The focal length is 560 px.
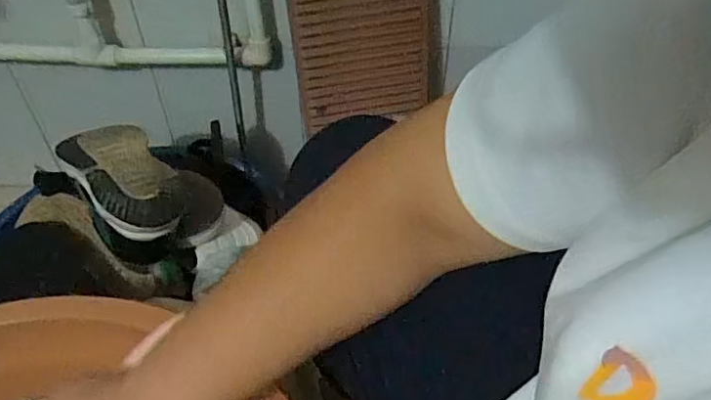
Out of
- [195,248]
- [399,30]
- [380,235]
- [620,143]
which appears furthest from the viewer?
[399,30]

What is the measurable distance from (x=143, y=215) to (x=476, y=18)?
56.3 centimetres

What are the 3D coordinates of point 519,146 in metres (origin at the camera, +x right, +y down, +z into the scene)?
(0.072, -0.024, 0.248)

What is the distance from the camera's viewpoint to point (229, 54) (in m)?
0.89

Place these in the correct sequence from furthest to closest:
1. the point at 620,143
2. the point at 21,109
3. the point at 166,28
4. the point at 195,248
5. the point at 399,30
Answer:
the point at 21,109 > the point at 166,28 > the point at 399,30 > the point at 195,248 > the point at 620,143

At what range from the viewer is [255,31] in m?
0.88

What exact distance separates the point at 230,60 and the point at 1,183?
65.7cm

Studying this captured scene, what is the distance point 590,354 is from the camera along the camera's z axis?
0.20m

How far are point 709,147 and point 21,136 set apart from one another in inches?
48.39

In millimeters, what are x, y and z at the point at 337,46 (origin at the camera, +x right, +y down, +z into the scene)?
(-27, -222, 802)

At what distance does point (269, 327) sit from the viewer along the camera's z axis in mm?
319

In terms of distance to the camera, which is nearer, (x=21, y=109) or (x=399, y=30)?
(x=399, y=30)

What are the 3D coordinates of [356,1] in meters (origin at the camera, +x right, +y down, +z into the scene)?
(0.001, -0.274, 0.766)

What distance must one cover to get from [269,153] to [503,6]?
0.47 meters

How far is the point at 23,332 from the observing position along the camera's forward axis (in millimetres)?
464

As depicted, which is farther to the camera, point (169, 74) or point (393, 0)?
point (169, 74)

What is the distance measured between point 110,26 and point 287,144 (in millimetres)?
353

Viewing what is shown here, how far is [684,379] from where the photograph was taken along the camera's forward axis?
17.1cm

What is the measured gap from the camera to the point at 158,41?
92.5 centimetres

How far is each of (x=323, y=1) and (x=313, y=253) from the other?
528 mm

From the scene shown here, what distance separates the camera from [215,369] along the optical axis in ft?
1.05

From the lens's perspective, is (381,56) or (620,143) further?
(381,56)

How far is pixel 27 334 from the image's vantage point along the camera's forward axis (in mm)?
465
